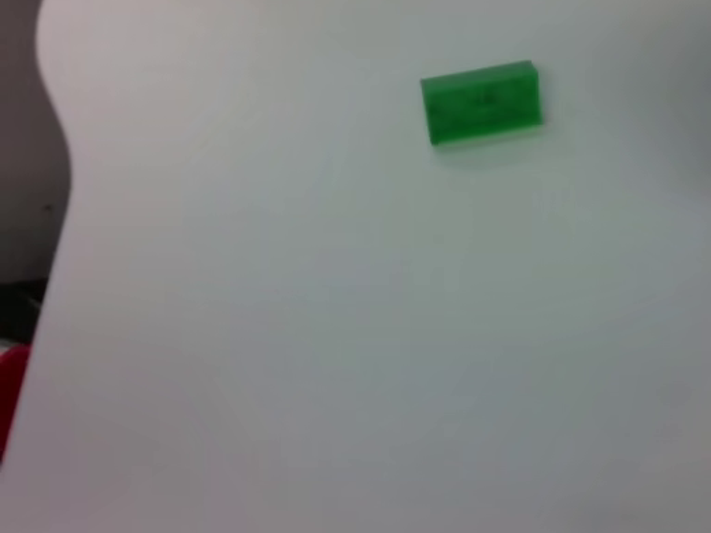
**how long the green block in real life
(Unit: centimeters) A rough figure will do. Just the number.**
3

